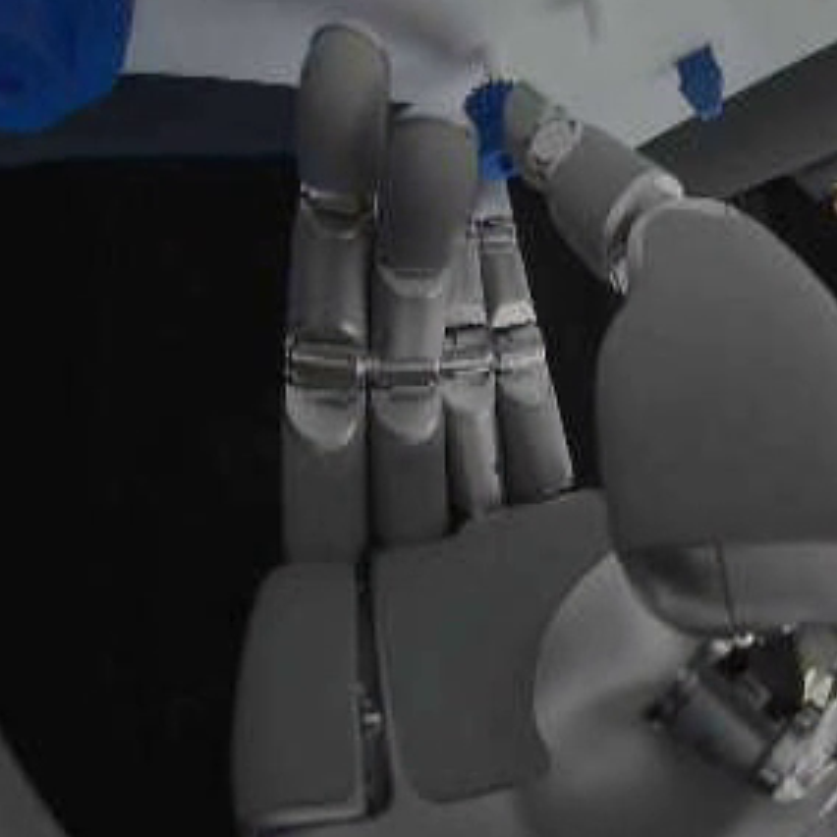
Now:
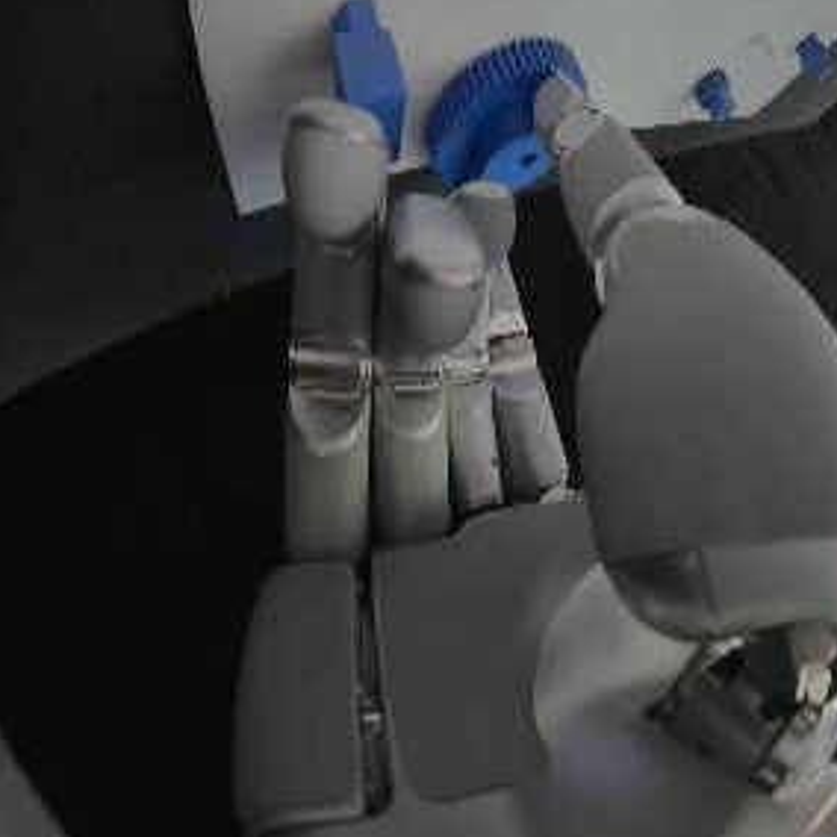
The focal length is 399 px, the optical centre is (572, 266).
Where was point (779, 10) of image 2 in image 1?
out of view
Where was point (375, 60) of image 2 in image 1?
moved
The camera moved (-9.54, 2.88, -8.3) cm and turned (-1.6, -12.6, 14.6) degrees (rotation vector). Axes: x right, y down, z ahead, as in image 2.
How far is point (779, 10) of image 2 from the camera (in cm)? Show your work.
Match in image 1: out of view, so can't triangulate
Depth ≈ 18.1 cm
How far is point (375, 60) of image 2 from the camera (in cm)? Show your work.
Match in image 1: it moved, so can't triangulate
Depth ≈ 7.0 cm
